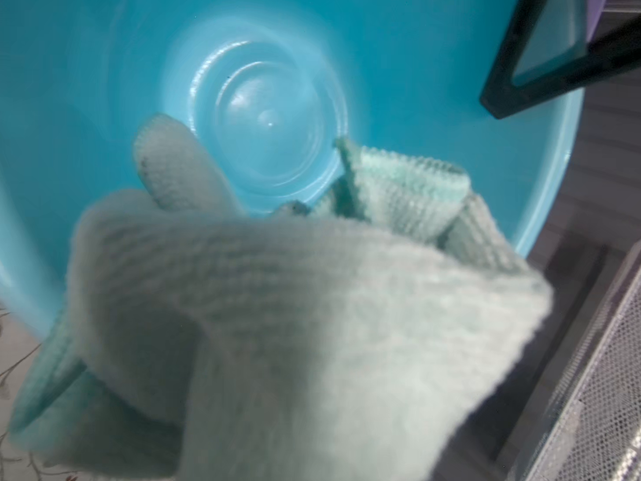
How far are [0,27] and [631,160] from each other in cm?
73.8

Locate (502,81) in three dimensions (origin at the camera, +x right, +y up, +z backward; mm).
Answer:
(82, 66, -126)

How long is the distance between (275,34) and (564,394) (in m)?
0.516

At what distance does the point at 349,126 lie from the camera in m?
0.195

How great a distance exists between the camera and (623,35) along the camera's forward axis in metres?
0.088

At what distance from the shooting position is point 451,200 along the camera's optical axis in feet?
0.190

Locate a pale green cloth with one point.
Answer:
(292, 313)

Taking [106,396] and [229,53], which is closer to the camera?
[106,396]

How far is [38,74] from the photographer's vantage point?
0.266ft

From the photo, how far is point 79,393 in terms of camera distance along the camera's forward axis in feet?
0.218

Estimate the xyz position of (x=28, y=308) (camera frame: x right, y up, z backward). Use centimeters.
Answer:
(-7.0, -1.5, -7.6)

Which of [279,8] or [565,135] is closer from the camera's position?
[565,135]

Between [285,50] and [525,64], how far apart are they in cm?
13.0

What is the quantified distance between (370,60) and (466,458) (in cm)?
60.3

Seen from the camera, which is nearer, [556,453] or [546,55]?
[546,55]

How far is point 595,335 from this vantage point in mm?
384

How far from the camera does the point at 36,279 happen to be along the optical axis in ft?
0.250

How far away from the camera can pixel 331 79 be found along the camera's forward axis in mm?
187
